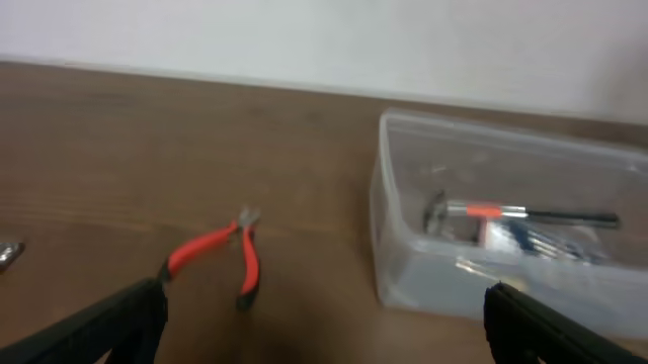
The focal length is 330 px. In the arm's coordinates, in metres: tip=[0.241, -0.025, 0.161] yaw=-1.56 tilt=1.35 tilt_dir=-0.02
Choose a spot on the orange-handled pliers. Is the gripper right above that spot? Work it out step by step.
Orange-handled pliers: at (251, 265)
Going straight down, the gripper lands: below the picture
Offset right in the picture ≈ -0.045 m
Offset up in the picture ≈ 0.128 m
Picture right, in the arm's axes = (cos(yaw), sin(yaw)) = (cos(-1.56), sin(-1.56)) = (0.011, -1.000)
Picture up, in the arm's axes = (-sin(yaw), cos(yaw)) = (1.000, 0.011)
Move = offset right × picture right + offset up × picture up = -0.045 × (0.011, -1.000) + 0.128 × (1.000, 0.011) = (0.128, 0.046) m
Goal = tip + move = (0.241, -0.025) + (0.128, 0.046) = (0.369, 0.021) m
Length of the move = √(0.128² + 0.046²) = 0.136 m
Lined up (within 0.02 m)? 0.136 ≥ 0.02, so no
